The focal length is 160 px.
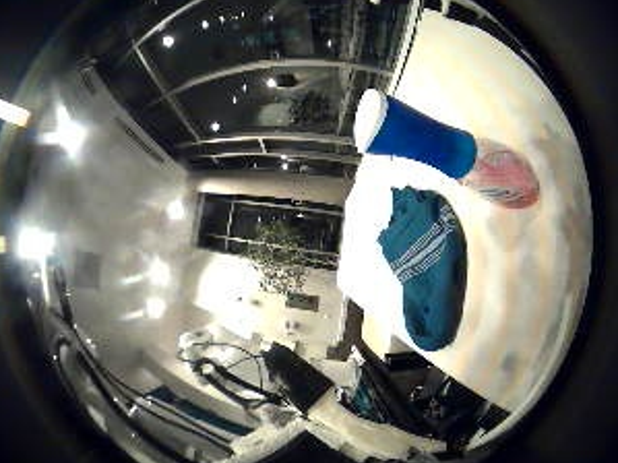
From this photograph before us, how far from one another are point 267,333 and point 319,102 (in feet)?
14.71

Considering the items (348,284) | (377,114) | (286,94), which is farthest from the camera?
(286,94)

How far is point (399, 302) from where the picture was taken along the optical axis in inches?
15.94

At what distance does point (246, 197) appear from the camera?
154.39 inches

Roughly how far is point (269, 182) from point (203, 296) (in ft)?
9.98

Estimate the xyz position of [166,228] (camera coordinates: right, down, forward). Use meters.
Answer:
(-3.026, -0.070, 2.609)

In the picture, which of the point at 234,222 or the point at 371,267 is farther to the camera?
the point at 234,222

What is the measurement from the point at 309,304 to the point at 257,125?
12.186 ft

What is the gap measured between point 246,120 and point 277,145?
2.443ft

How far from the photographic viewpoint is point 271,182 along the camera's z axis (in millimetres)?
2995

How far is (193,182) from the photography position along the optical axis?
298.2 cm

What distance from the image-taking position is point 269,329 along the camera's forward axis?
119.66 inches

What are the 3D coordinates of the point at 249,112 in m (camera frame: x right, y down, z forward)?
(-1.003, -2.008, 2.157)

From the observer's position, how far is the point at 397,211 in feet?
1.47

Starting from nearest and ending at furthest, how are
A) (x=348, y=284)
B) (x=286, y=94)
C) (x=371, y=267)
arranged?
(x=371, y=267)
(x=348, y=284)
(x=286, y=94)

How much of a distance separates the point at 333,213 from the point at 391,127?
383.8 cm

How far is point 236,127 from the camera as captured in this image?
241.4cm

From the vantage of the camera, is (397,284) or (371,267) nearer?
(397,284)

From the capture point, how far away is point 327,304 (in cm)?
327.1

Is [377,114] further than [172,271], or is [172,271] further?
[172,271]

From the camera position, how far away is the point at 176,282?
2.90 m

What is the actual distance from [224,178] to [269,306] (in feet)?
9.58

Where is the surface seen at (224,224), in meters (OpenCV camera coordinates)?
(-2.168, -0.187, 3.742)
